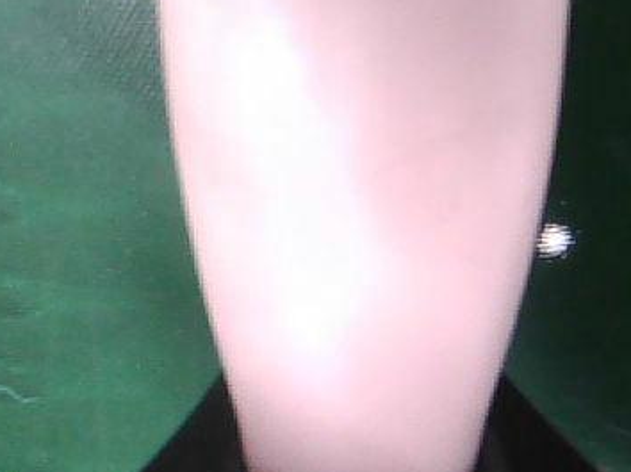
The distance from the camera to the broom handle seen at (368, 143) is 3.1 inches.
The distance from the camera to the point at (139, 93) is 6.3 inches.
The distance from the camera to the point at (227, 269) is 3.5 inches.
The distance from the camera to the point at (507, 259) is 3.4 inches.
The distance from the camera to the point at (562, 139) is 6.0 inches.
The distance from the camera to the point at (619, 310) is 6.6 inches.
